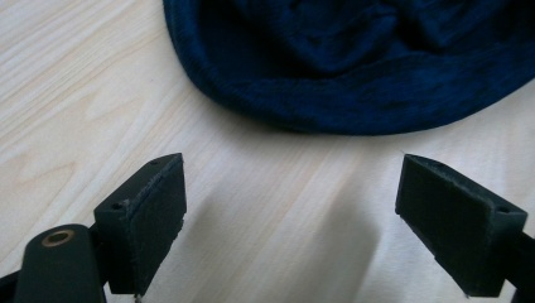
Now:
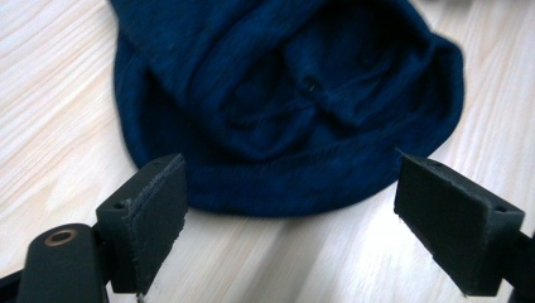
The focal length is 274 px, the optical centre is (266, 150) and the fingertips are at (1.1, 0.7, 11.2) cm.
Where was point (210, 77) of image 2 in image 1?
out of view
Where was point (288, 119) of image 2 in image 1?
[365, 27]
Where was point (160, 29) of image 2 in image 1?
out of view
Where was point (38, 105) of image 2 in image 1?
[82, 17]
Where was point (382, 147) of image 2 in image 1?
[471, 68]
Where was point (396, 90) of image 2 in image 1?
[487, 10]
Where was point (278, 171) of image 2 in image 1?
[350, 83]
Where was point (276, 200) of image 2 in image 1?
[350, 112]
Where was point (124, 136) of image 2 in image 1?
[175, 51]
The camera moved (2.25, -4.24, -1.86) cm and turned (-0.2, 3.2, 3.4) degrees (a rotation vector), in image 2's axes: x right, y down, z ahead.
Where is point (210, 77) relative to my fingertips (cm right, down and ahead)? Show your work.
Match in image 1: out of view, so can't triangulate
Estimated depth ~ 14.1 cm
Right of the camera = (x - centre x) * depth / focal length = (210 - 266) * 14.1 / 274 = -2.9 cm
Down from the camera = (y - centre y) * depth / focal length = (77 - 150) * 14.1 / 274 = -3.8 cm
From the fingertips = (right, down, depth) - fingertips = (-2.9, -3.8, 14.1) - (1.1, 0.7, 11.2) = (-4.0, -4.5, 2.9) cm
Between the fingers? no
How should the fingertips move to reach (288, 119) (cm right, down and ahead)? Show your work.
Match in image 1: (365, 27)
Lens distortion: small
With the camera's turn undone = (365, 27) rotated by (0.2, -3.2, -3.4) degrees = (341, 23)
Parallax in y = 23 - 119 = -96 px
Pixels from centre = 23 - 150 = -127 px
Depth = (focal length * move down - pixels from centre * move ahead) / parallax = (274 * (-4.24) - (-127) * (-1.86)) / (-96) = (-1161.76 - 236.22) / (-96) = -1397.98 / (-96) = 14.6 cm
Right of the camera = (x - centre x) * depth / focal length = (288 - 266) * 14.6 / 274 = 1.2 cm
Down from the camera = (y - centre y) * depth / focal length = (119 - 150) * 14.6 / 274 = -1.7 cm
From the fingertips = (right, down, depth) - fingertips = (1.2, -1.7, 14.6) - (1.1, 0.7, 11.2) = (0.1, -2.4, 3.4) cm
Between the fingers? no
